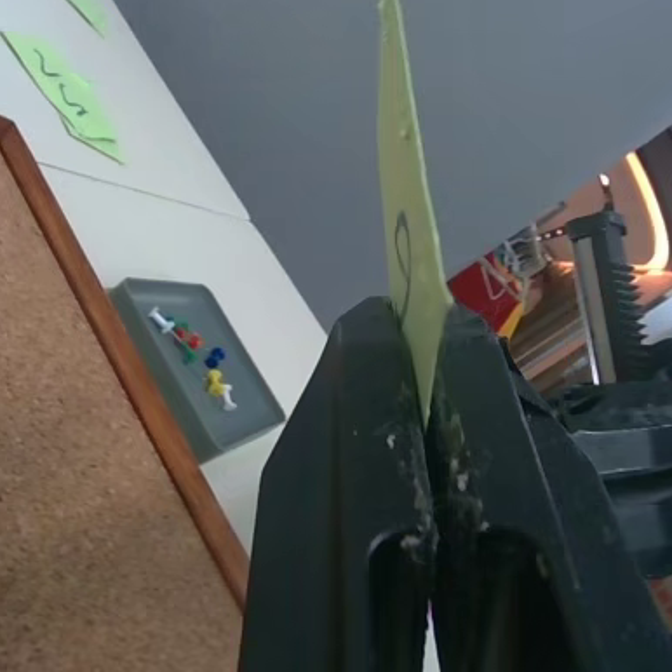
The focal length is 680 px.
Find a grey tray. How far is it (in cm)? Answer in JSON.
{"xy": [211, 429], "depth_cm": 31.0}
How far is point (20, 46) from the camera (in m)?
0.403
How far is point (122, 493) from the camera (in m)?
0.212
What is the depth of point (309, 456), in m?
0.066
